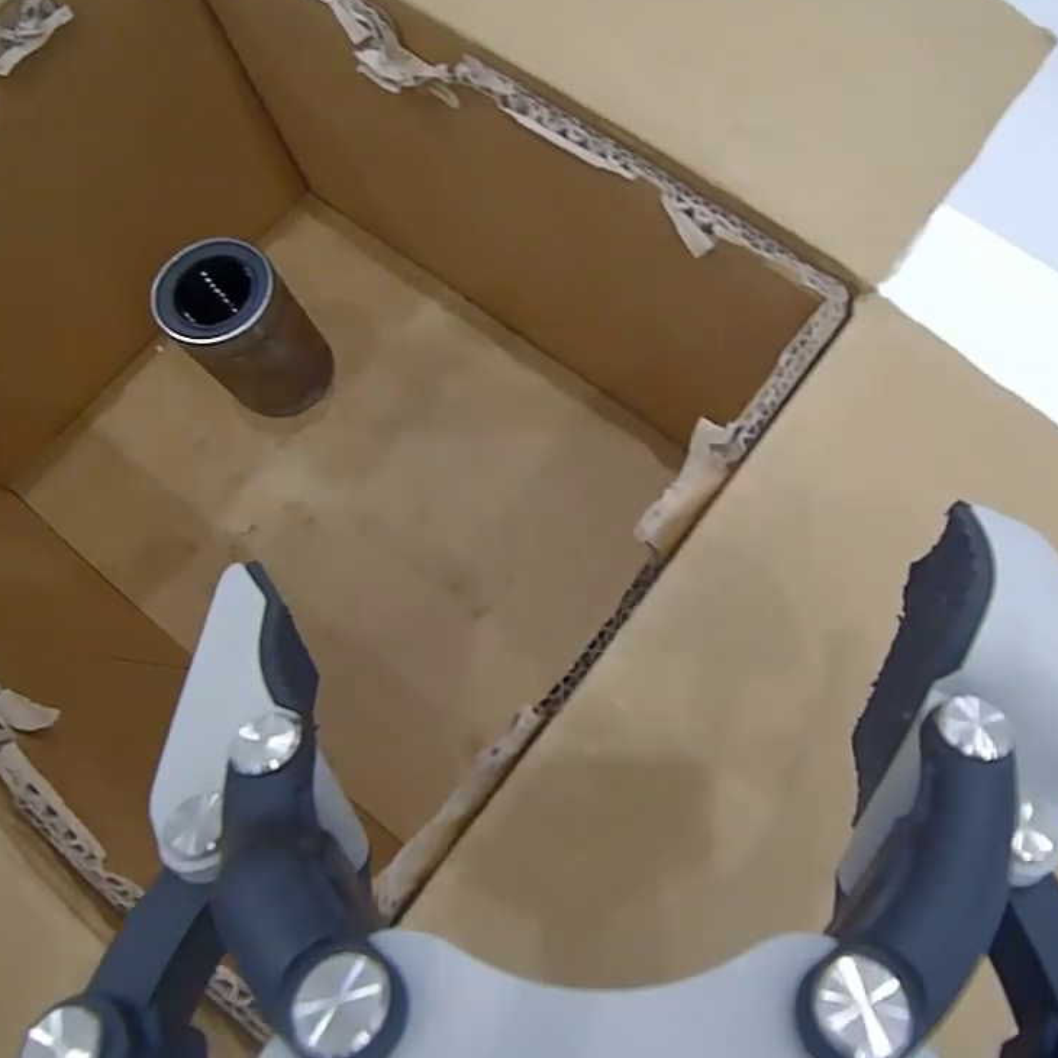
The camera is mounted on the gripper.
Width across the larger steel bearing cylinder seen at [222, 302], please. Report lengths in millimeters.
47 millimeters

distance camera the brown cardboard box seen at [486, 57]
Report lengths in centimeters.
20.8 centimeters

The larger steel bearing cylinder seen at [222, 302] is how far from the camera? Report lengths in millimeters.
302 millimeters

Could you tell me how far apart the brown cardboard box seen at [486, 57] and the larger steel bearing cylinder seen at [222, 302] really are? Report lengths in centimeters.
17.2 centimeters

